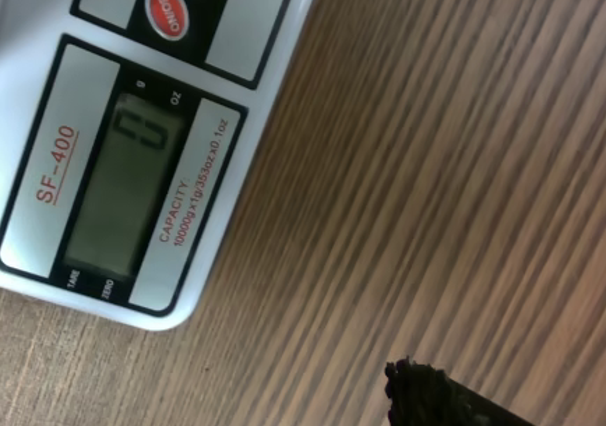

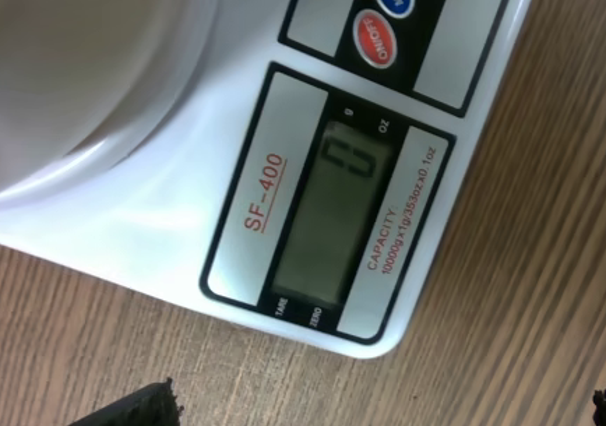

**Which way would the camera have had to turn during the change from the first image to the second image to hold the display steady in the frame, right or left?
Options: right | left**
right

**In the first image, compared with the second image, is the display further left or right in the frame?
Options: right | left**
left

